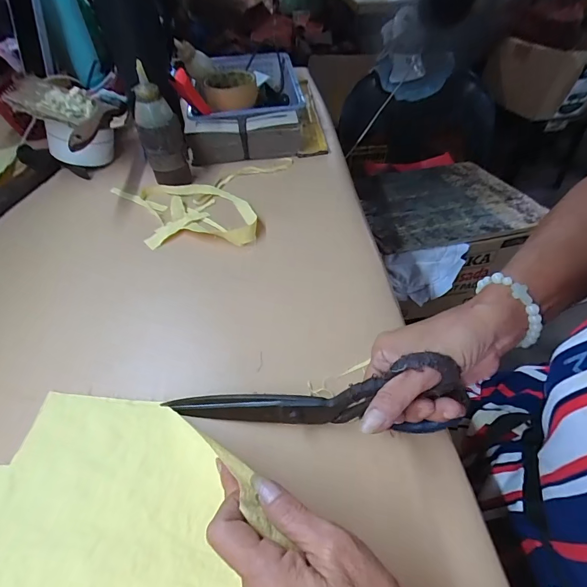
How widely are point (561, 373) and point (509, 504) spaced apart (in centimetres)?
17.4

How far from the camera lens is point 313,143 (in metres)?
0.583

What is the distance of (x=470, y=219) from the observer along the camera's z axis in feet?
2.304

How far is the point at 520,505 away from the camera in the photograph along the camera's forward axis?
0.300 metres

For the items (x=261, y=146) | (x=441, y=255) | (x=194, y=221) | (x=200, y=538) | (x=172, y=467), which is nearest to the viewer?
(x=200, y=538)

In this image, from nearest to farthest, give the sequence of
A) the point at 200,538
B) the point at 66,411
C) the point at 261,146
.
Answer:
the point at 200,538
the point at 66,411
the point at 261,146

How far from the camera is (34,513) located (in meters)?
0.262

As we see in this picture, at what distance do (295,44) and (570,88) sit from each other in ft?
3.617

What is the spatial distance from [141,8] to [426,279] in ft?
1.908

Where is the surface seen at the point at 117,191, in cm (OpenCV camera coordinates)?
(-24.3, -14.1, 50.8)

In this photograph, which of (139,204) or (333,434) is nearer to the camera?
(333,434)

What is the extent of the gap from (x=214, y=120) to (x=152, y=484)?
461 mm

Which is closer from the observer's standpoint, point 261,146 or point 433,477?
point 433,477

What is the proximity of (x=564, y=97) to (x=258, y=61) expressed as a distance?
1.390 metres

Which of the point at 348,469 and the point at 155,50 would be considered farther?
the point at 155,50

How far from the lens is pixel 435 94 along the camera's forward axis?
33.87 inches

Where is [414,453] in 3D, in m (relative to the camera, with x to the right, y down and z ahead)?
(0.089, 0.118, 0.270)

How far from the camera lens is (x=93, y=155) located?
52.2cm

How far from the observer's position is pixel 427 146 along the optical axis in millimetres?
1156

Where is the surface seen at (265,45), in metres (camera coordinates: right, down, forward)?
(-0.116, -1.027, 1.524)

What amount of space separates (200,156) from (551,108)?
1.564 m

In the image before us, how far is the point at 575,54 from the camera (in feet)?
4.431

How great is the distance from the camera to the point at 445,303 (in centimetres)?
77.8
